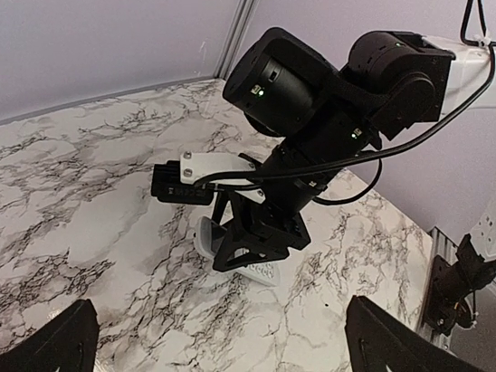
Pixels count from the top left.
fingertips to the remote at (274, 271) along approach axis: 21.0 centimetres
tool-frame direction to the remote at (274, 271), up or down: Down
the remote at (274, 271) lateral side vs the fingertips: Right
